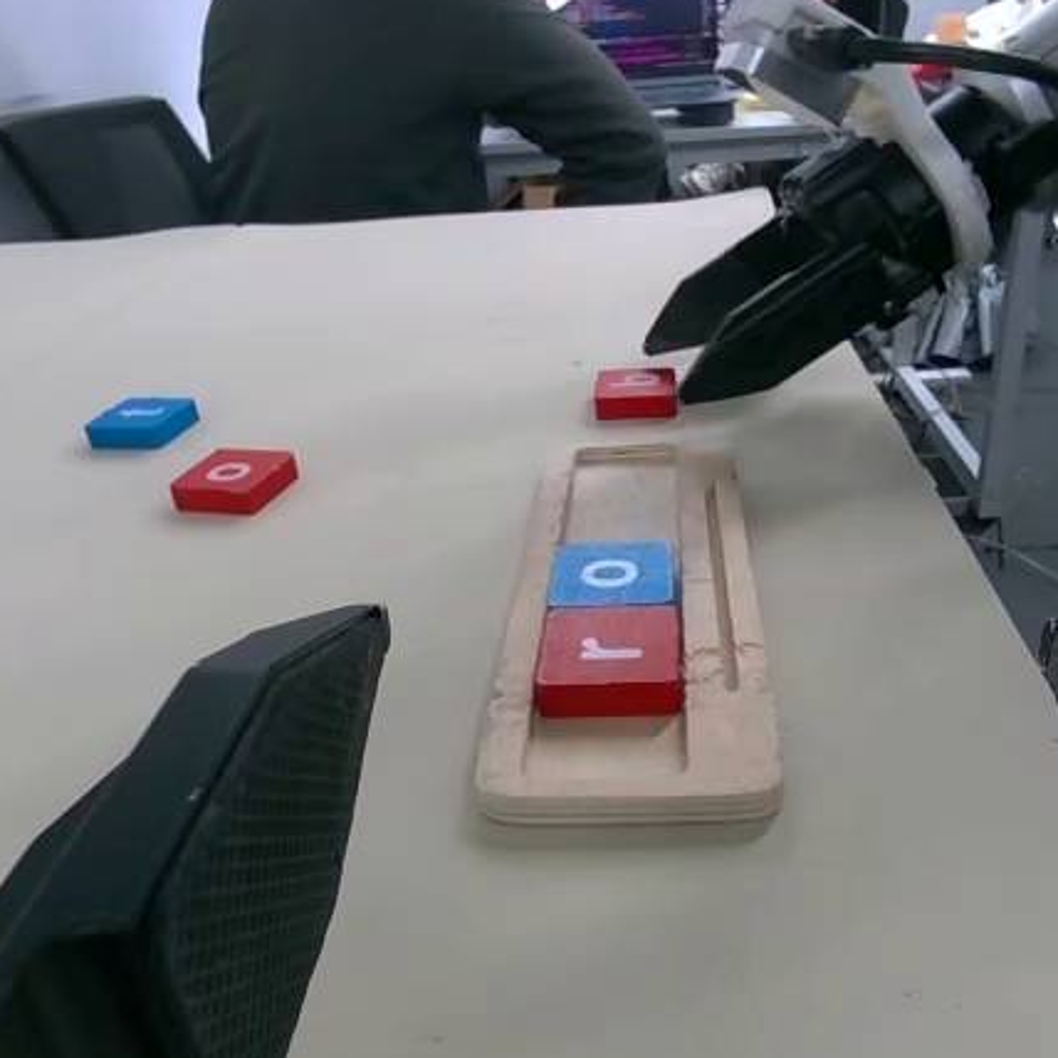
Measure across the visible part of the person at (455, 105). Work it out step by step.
Actual size ≈ 47.1 cm
Endpoints: (198, 105), (643, 105)
Size in the image = 643 − 198 = 445 px
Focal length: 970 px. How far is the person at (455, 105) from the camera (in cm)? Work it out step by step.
Depth = focal length × actual size ÷ size in the image = 970 × 47.1 ÷ 445 = 102.7 cm
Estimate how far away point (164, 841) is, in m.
0.061
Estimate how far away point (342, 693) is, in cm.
9.0
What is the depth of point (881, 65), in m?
0.269
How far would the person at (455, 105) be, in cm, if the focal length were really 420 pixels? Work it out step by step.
Depth = focal length × actual size ÷ size in the image = 420 × 47.1 ÷ 445 = 44.5 cm
